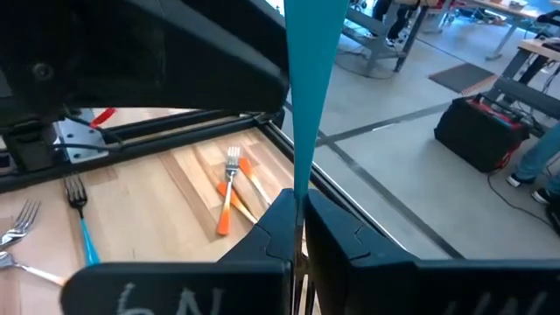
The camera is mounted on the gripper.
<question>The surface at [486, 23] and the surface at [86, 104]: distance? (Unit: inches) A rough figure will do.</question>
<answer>Close to 262 inches.</answer>
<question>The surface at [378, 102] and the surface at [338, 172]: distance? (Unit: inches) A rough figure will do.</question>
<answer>Close to 50 inches.</answer>
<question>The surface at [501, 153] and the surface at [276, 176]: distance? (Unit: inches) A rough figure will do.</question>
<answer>Close to 90 inches.</answer>
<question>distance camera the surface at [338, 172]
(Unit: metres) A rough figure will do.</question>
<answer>It's about 1.90 metres away.</answer>
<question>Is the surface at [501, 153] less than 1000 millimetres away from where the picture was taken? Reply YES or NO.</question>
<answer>NO</answer>
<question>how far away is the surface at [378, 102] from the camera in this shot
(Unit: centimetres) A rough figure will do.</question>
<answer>It's about 283 centimetres away.</answer>
